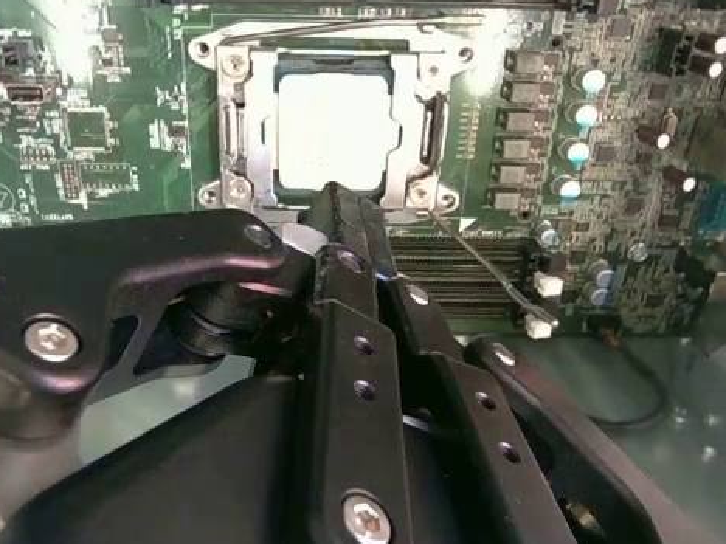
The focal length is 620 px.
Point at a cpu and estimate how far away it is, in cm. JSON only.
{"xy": [334, 126], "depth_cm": 22.5}
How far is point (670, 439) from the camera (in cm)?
21.7
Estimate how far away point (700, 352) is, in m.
0.228
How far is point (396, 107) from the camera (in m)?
0.223
